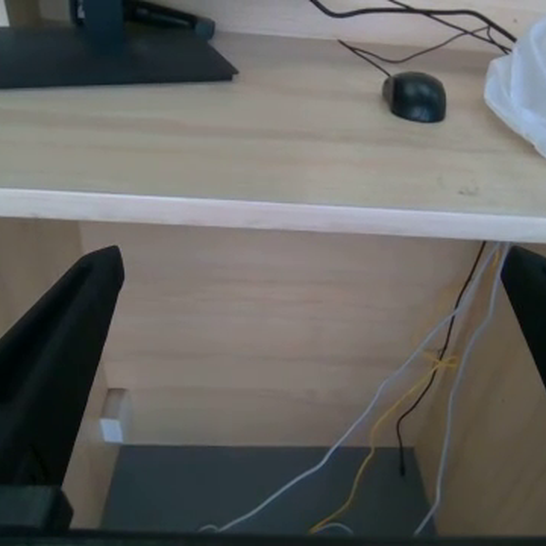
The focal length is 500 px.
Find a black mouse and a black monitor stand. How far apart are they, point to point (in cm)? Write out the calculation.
Black mouse: at (413, 91), depth ≈ 44.5 cm
Black monitor stand: at (134, 43), depth ≈ 52.6 cm
Gap across the image ≈ 29.0 cm
Depth gap = 52.6 − 44.5 = 8.1 cm
Total distance = √(gap across the image² + depth gap²) = √(29.0² + 8.1²) = 30.1 cm
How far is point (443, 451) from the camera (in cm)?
108.1
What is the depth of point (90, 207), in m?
0.294
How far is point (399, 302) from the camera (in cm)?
96.7
